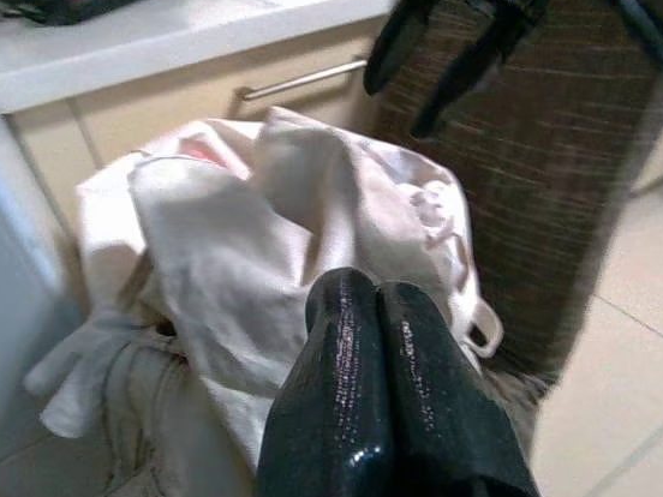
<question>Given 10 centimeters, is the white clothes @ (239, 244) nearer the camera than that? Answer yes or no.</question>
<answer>No</answer>
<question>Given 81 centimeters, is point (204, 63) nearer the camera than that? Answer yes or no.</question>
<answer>Yes</answer>
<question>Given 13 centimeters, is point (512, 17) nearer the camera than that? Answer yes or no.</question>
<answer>No</answer>
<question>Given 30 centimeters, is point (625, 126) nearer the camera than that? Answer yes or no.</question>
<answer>No</answer>
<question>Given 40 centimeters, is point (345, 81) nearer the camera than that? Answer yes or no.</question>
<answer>No</answer>
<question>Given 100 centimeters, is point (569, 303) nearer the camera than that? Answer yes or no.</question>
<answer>Yes</answer>
